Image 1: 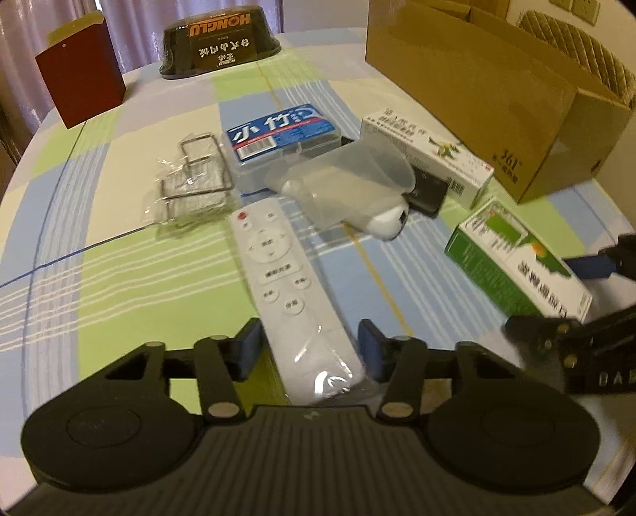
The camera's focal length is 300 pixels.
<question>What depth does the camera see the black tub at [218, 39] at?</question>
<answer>0.348 m.</answer>
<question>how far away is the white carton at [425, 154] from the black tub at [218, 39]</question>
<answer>0.359 m.</answer>
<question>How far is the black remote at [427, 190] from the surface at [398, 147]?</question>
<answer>0.052 m.</answer>
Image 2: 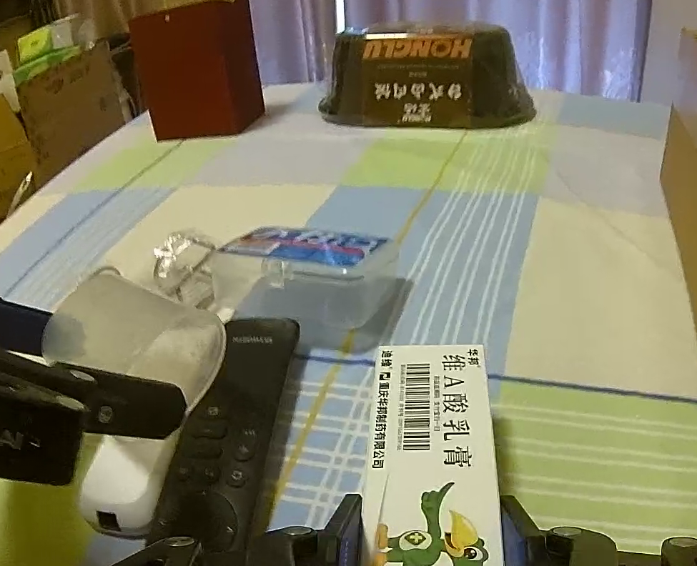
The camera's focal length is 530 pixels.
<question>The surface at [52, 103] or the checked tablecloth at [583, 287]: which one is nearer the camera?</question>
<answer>The checked tablecloth at [583, 287].</answer>
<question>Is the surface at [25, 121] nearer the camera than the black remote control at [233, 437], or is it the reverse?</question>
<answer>The black remote control at [233, 437].</answer>
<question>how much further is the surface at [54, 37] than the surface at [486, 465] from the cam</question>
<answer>1.028 m.</answer>
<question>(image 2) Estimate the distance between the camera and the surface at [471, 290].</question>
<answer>0.273 m.</answer>
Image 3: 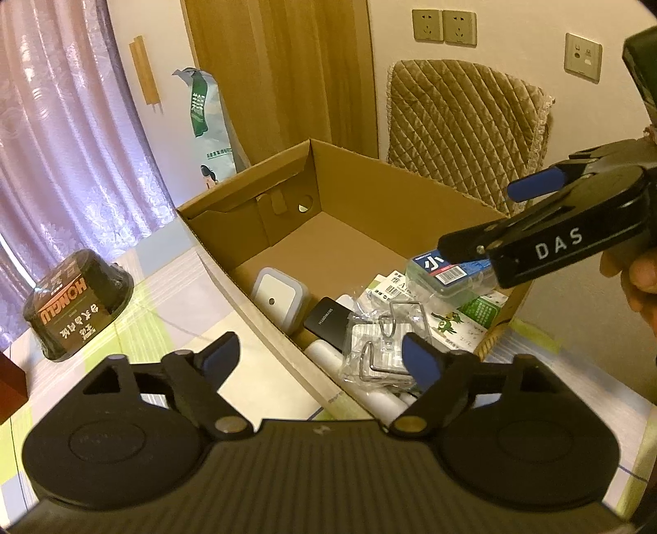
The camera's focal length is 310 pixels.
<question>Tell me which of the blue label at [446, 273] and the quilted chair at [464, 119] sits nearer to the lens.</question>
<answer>The blue label.</answer>
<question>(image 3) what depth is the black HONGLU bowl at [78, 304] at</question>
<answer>0.332 m.</answer>
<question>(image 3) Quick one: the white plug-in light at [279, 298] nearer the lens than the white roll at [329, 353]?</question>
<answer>No.</answer>
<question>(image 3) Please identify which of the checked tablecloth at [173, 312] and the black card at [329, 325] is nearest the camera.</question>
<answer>The black card.</answer>
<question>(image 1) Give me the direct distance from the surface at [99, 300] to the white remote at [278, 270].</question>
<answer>0.137 m.</answer>
